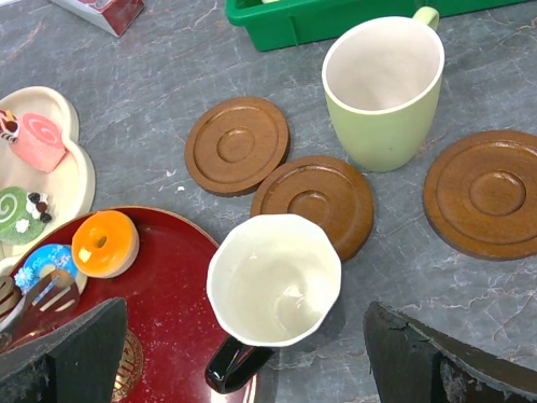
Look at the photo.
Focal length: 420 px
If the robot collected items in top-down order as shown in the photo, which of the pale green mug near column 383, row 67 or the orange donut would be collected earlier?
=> The pale green mug.
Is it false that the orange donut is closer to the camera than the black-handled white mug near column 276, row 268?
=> Yes.
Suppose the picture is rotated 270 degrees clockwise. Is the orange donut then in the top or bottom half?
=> Bottom.
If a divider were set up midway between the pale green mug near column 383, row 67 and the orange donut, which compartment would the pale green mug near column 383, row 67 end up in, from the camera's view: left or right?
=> Right.
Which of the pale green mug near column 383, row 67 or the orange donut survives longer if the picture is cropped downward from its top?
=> The orange donut.
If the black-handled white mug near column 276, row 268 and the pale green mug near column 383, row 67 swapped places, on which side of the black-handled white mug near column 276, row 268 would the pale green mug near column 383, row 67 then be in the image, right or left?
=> Left.
